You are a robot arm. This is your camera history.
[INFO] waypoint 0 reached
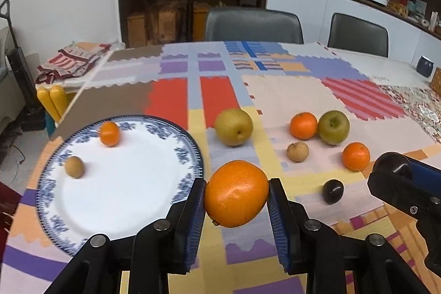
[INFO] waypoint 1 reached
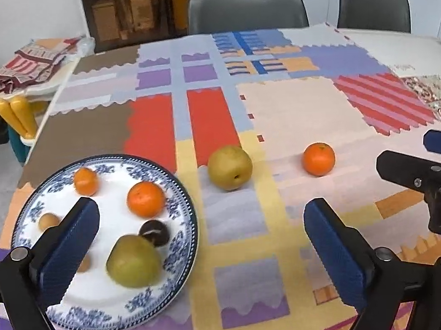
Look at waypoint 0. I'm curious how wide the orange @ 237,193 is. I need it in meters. 0.034 metres
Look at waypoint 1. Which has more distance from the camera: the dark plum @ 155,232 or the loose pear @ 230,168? the loose pear
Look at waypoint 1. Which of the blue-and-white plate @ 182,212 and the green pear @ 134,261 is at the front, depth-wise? the green pear
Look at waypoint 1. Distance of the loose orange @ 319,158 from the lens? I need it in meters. 0.277 metres
